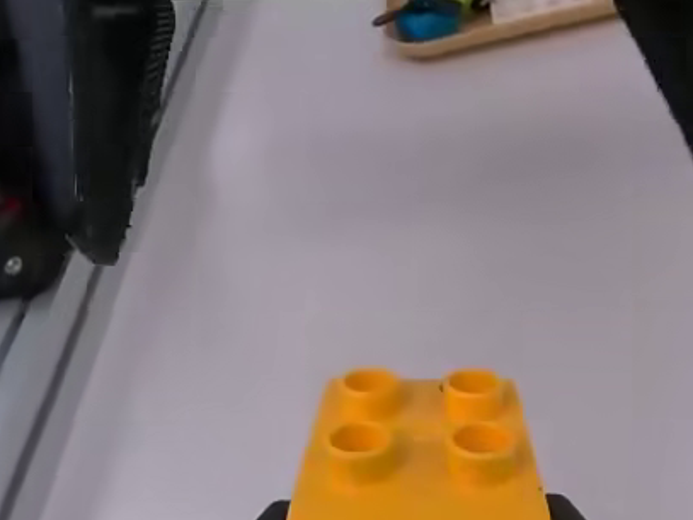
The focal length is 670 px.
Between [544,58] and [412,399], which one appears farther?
[544,58]

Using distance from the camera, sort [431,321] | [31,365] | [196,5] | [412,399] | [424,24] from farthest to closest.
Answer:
[196,5] > [424,24] > [31,365] > [431,321] > [412,399]

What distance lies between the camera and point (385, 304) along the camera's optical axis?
1.096ft

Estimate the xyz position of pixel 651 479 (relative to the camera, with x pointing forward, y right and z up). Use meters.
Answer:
(0.237, 0.114, -0.083)

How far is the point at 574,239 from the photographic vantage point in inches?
12.49

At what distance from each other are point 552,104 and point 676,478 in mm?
225

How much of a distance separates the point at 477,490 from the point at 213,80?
0.485m

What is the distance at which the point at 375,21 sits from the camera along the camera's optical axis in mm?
472

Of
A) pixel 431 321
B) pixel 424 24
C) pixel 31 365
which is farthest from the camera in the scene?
pixel 424 24

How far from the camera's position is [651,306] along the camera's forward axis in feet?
0.921

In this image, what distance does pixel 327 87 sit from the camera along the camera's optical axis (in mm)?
467

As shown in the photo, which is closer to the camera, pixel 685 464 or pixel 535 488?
pixel 535 488

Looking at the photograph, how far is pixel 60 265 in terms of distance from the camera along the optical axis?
38.0cm

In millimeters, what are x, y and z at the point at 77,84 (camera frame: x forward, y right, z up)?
(91, -34, 22)

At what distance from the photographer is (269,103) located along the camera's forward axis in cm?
47.9

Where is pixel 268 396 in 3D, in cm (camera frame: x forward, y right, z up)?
(32.4, -3.7, -6.6)

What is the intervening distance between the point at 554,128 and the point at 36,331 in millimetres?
296

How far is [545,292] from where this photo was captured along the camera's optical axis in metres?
0.305

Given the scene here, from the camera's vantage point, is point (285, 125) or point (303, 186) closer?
point (303, 186)

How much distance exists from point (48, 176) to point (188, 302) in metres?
0.299

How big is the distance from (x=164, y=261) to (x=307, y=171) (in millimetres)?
101

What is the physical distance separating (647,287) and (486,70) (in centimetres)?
19.2

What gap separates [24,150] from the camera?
0.389 m
